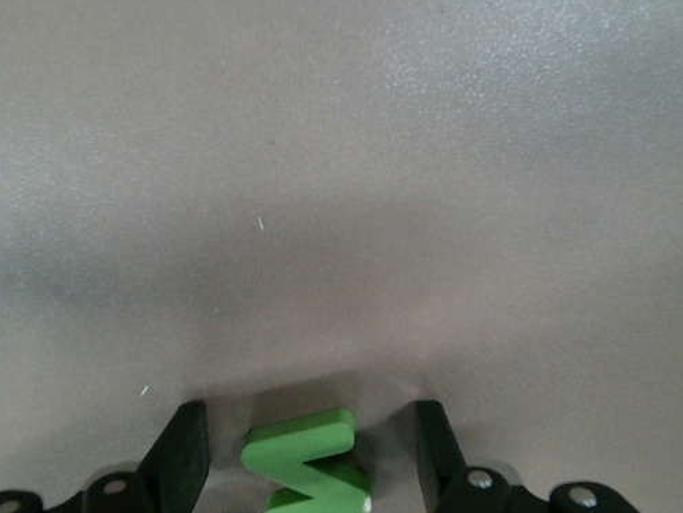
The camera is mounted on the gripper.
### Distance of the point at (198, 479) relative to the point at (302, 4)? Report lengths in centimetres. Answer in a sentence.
The point at (302, 4) and the point at (198, 479) sit about 13.1 centimeters from each other.

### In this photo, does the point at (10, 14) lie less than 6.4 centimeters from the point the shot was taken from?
No.

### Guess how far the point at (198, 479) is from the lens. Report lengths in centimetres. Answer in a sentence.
The depth of the point at (198, 479) is 15.0 centimeters.

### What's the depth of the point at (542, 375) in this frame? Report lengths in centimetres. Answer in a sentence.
The image puts the point at (542, 375) at a depth of 15.2 centimeters.

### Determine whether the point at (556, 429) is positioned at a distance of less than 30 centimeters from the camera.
Yes.

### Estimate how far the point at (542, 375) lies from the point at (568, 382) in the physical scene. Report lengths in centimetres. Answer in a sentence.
The estimated distance from the point at (542, 375) to the point at (568, 382) is 0.8 centimeters.

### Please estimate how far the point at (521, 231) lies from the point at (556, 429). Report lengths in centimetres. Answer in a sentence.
distance from the point at (521, 231) to the point at (556, 429) is roughly 5.9 centimeters

